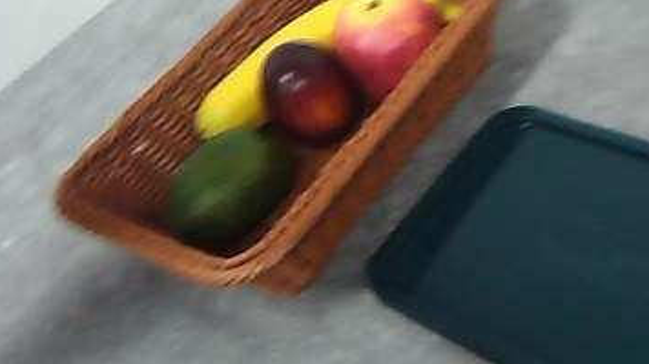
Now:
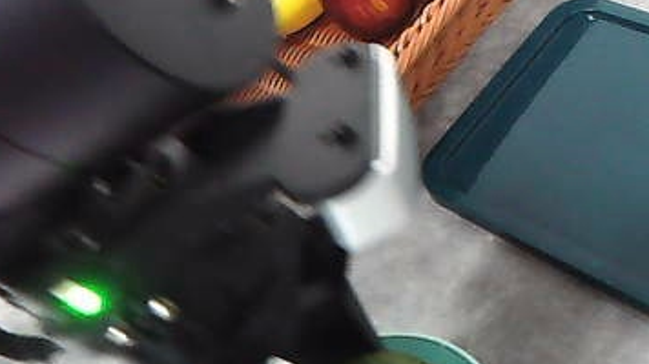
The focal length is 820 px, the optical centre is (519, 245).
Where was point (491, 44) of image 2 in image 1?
[433, 150]
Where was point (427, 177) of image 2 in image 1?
[372, 279]
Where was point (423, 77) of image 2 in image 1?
[366, 183]
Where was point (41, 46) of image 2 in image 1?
moved
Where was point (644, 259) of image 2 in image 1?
[580, 359]
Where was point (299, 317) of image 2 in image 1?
moved
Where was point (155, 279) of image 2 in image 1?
moved
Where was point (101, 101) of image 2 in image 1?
moved
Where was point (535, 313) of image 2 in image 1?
out of view
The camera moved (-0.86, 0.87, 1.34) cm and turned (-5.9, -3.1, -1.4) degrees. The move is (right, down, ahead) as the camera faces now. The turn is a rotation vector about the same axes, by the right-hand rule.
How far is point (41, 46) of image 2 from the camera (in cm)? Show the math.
Match in image 1: it moved, so can't triangulate
Depth ≈ 15.4 cm
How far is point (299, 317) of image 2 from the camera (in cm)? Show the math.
Match in image 1: it moved, so can't triangulate
Depth ≈ 25.0 cm
